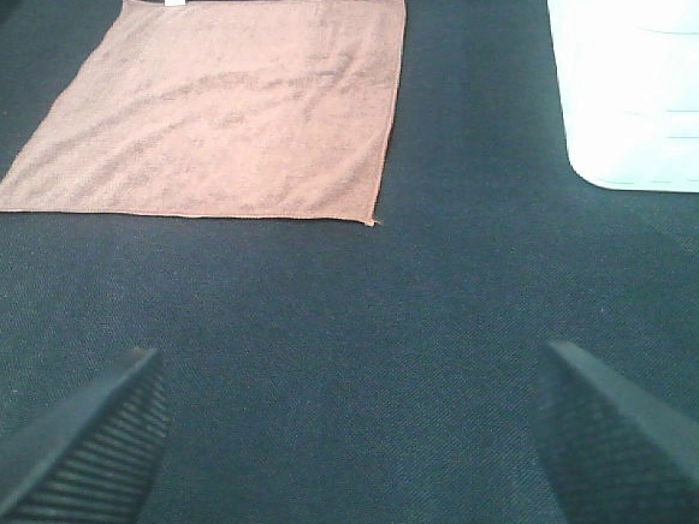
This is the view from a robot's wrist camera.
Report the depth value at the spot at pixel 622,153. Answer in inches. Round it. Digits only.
17
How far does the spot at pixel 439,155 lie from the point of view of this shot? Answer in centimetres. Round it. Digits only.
50
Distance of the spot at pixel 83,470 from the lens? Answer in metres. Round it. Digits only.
0.09
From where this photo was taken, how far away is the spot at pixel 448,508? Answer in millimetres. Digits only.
340
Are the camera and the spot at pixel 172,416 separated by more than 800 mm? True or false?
False.
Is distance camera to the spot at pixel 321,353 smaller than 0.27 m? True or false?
False.
